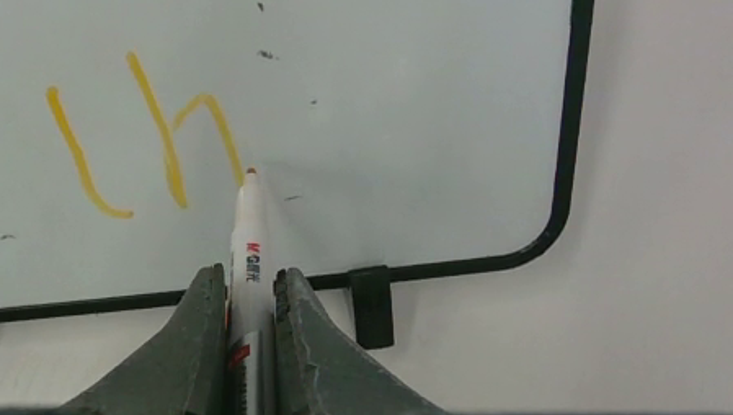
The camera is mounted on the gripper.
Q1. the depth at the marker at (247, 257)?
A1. 15.2 cm.

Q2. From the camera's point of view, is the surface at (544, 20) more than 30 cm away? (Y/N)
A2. N.

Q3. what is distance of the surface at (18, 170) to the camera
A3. 20.5 cm.

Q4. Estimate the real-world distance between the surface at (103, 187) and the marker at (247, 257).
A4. 8.4 cm.

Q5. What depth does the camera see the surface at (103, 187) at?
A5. 21.2 cm.

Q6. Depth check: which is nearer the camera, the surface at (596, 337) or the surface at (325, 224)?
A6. The surface at (325, 224).

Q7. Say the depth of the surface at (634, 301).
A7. 27.9 cm.

